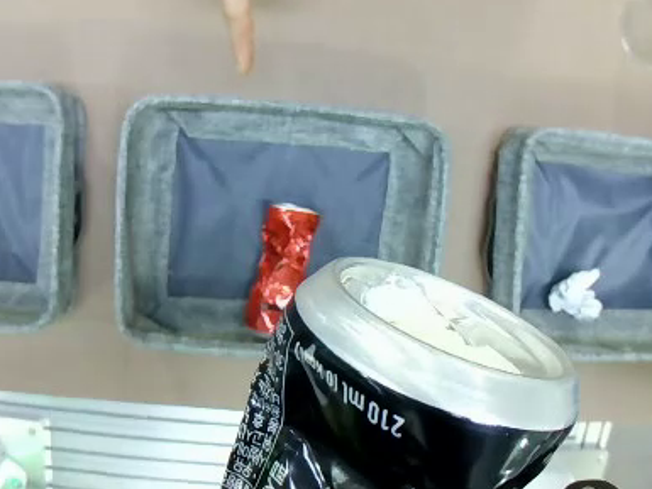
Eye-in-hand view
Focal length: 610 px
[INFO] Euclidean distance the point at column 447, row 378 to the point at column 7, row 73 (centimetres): 60.3
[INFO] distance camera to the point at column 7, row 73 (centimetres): 54.7
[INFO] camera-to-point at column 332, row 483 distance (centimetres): 9.0
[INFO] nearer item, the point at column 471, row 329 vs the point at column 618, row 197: point at column 471, row 329
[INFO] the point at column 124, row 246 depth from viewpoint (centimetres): 51.5
